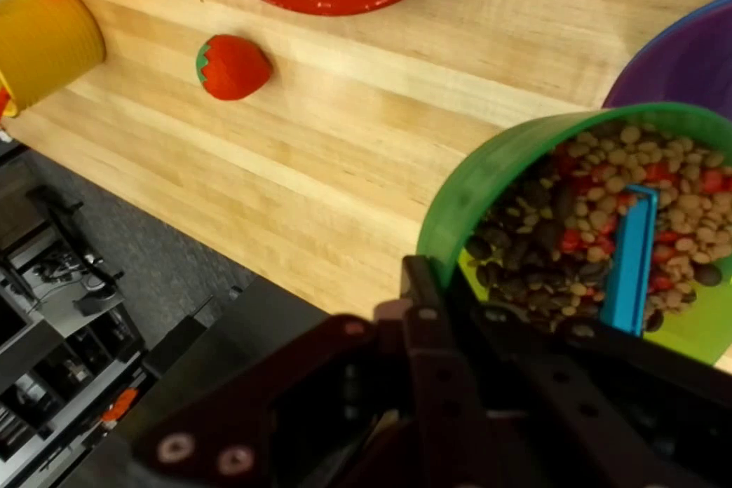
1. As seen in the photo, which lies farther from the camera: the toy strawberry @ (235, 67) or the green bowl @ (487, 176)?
The toy strawberry sits farther back.
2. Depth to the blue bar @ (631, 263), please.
Approximately 17.0 cm.
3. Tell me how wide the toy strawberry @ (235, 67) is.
Looks like 4.9 cm.
